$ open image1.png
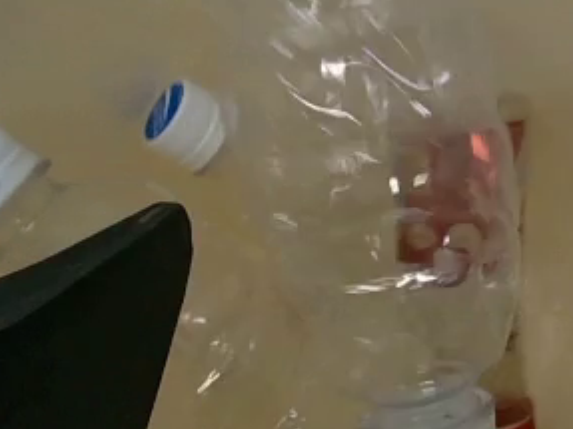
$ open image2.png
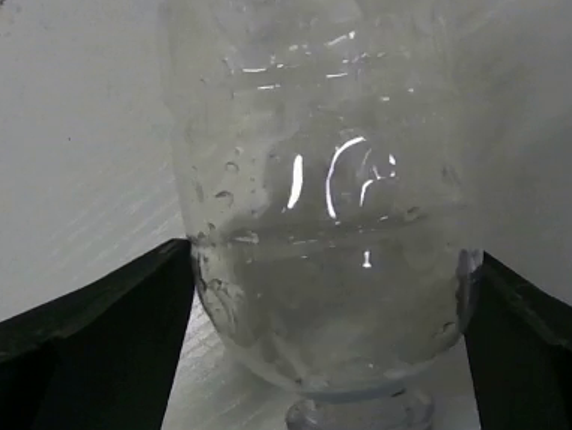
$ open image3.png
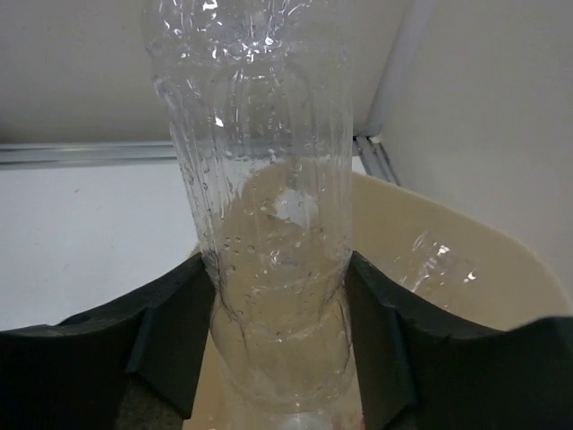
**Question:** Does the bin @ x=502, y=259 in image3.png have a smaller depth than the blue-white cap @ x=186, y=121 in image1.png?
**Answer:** yes

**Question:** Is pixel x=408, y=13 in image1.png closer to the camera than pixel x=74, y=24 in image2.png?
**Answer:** no

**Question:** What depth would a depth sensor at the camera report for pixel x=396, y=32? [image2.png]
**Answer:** about 14.8 centimetres

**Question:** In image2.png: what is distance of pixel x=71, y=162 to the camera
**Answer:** about 17.8 centimetres

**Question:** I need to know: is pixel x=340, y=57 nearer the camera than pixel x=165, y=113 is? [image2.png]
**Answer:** yes

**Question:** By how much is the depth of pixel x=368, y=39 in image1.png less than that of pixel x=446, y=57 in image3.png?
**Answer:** 20.6 centimetres

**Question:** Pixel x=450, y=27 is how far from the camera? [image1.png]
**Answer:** about 26.5 centimetres

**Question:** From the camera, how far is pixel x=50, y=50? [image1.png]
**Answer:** about 24.8 centimetres

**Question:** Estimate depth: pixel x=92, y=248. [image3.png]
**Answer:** about 45.3 centimetres

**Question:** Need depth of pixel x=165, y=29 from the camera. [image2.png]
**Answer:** about 16.6 centimetres

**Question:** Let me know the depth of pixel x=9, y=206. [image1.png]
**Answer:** about 24.2 centimetres

